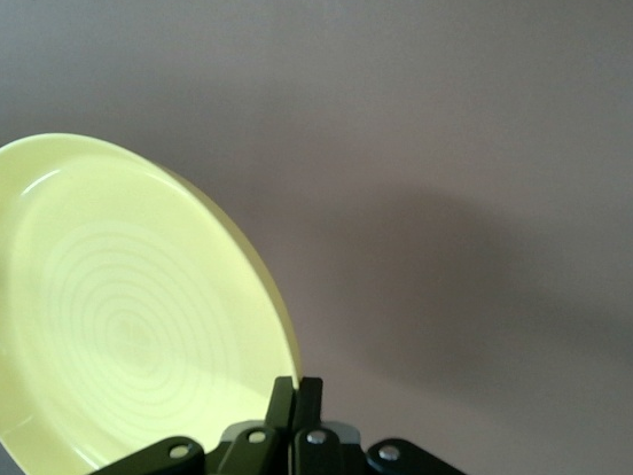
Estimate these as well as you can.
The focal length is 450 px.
the depth at the yellow plate at pixel (109,310)?
8.0 inches.
the depth at the spot at pixel (274,448)?
4.5 inches.
Can you tell how far the spot at pixel (257,222) is from the camera?
18.3 inches.
Estimate depth: the spot at pixel (471,126).
14.1 inches.
How far is the spot at pixel (552,445) from me, looking through this camera?
16.6 inches.
Find the depth of the spot at pixel (537,142).
13.6 inches.
How far into the scene is the spot at pixel (573,218), counting from the camera?
13.8 inches.
